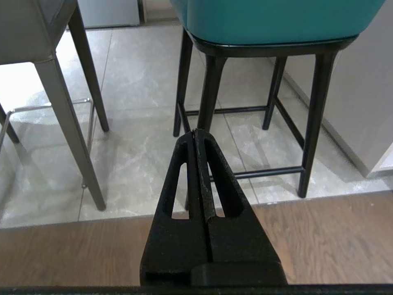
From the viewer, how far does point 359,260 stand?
31.52 inches

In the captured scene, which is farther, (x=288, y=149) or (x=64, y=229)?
(x=288, y=149)

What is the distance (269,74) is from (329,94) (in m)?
0.56

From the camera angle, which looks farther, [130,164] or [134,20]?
[134,20]

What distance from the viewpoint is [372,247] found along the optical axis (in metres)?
0.83

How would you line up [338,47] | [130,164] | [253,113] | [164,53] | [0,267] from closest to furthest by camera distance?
[338,47] → [0,267] → [130,164] → [253,113] → [164,53]

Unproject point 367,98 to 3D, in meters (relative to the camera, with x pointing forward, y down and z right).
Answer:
(0.900, -0.159, 0.547)

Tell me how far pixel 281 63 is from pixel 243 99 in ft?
1.42

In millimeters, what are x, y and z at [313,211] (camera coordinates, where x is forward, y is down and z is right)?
(910, 212, 383)

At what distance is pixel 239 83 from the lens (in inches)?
58.94

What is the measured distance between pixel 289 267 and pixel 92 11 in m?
2.10

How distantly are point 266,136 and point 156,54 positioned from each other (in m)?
0.97

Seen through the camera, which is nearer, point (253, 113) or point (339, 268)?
point (339, 268)

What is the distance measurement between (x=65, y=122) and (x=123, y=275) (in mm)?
449

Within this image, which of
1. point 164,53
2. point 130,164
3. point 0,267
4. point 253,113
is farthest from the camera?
point 164,53

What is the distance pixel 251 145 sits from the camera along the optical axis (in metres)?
1.14

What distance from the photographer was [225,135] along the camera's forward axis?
3.847ft

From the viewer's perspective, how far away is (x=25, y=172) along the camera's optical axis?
967mm

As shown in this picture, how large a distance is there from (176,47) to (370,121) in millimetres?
1304

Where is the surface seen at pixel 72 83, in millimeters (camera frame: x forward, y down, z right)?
(1449, -363, -709)

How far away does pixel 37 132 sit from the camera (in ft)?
3.73

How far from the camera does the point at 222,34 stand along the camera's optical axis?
0.51 m

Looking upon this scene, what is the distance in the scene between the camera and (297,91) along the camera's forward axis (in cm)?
140.5
